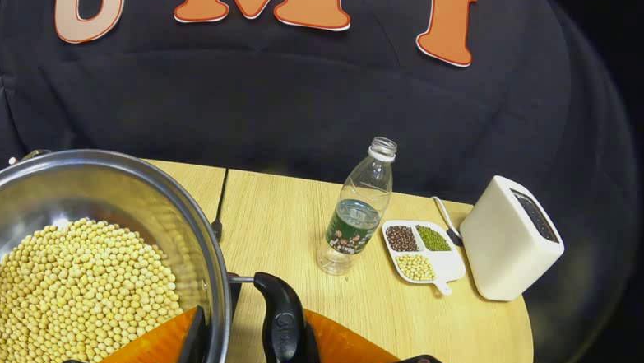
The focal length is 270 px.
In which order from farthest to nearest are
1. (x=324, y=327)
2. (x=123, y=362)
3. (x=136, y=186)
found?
(x=136, y=186)
(x=324, y=327)
(x=123, y=362)

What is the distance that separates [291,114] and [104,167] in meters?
0.423

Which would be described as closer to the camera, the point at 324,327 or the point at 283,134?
the point at 324,327

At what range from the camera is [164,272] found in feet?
0.509

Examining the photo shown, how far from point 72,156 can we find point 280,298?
186mm

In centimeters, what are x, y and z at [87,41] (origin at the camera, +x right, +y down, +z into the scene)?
(-49.4, -40.0, 34.1)

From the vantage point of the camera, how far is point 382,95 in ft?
1.707

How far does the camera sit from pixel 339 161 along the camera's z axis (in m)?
0.622

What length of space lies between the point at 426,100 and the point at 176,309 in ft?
2.022

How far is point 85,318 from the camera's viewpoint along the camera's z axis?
0.310ft

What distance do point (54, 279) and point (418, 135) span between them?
2.252ft

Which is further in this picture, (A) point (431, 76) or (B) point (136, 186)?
(A) point (431, 76)

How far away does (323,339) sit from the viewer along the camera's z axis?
96 millimetres

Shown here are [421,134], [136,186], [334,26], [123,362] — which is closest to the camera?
[123,362]

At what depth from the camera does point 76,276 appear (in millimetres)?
111

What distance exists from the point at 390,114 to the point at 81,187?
1.840 ft

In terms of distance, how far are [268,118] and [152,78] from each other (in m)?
0.288

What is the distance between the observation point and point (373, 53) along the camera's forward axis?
18.00 inches

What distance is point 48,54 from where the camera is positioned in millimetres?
301

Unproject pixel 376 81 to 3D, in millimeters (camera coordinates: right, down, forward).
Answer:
(123, -226, 499)

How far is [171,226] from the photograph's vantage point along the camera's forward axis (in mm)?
154

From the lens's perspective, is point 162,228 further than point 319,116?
No

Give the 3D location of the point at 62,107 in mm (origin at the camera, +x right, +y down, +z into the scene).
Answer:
(-652, -251, 412)
